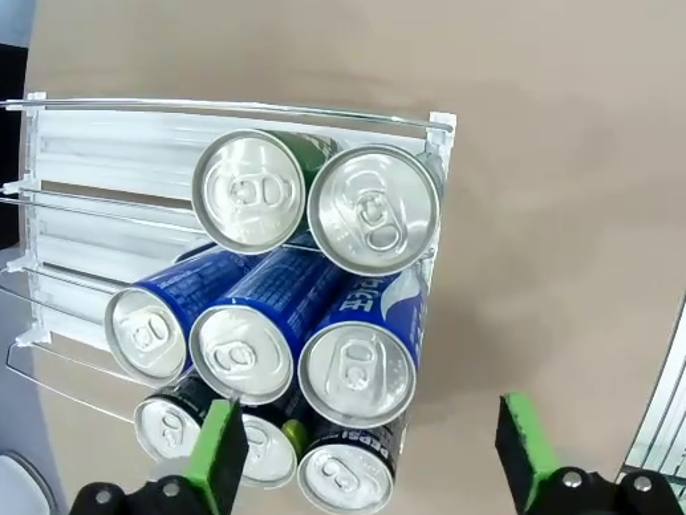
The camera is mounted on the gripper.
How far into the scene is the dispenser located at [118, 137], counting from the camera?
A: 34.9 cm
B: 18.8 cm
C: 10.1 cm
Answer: A
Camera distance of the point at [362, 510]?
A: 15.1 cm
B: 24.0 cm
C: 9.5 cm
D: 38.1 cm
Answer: B
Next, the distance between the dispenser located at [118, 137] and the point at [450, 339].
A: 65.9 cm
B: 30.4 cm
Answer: B
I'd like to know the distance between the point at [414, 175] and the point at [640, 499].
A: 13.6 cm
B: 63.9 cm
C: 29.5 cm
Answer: A
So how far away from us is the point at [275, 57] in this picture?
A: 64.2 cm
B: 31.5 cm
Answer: B
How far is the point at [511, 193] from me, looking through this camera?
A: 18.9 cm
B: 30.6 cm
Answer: B
